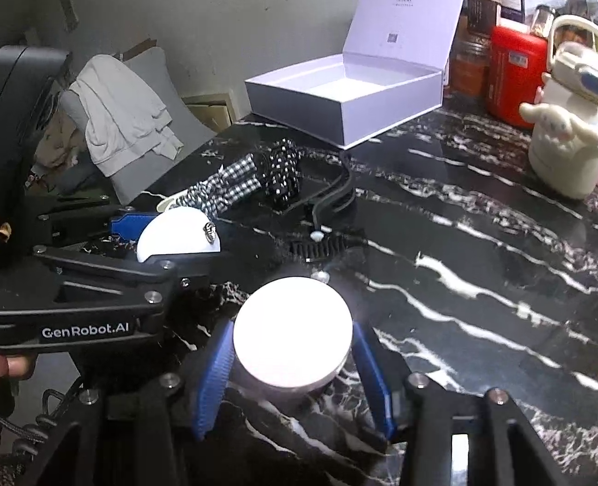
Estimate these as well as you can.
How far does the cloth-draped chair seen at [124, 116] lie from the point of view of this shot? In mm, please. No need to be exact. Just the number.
744
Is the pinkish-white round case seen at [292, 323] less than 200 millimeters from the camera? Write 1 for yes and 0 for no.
1
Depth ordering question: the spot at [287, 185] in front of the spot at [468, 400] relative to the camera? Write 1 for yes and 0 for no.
0
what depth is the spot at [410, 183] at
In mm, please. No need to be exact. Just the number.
254
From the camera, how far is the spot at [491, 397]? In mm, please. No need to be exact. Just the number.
61
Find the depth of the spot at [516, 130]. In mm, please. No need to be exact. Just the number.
312
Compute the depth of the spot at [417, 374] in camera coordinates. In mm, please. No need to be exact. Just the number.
76
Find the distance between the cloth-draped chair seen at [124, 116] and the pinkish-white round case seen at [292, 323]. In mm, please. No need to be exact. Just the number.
965
